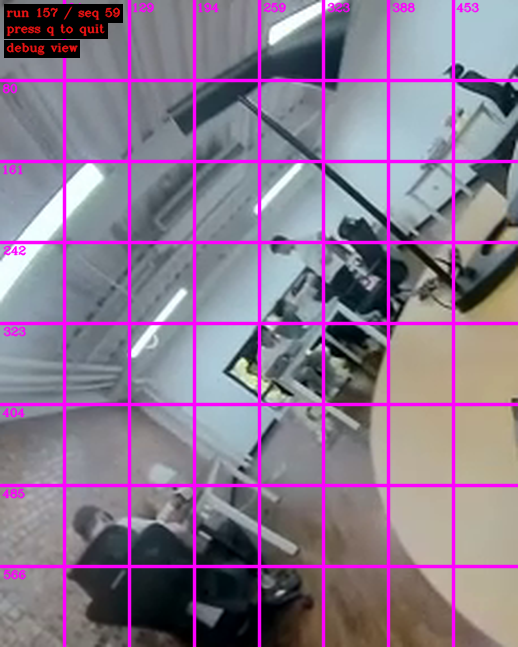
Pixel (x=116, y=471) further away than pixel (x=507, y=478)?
Yes
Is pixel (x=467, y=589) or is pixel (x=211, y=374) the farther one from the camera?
Pixel (x=211, y=374)
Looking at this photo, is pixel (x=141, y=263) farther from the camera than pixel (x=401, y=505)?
Yes
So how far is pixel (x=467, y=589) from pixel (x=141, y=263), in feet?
Approximately 14.6 feet
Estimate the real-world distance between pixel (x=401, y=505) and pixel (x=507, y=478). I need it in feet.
Approximately 0.4 feet
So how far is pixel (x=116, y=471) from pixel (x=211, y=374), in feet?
Approximately 7.5 feet
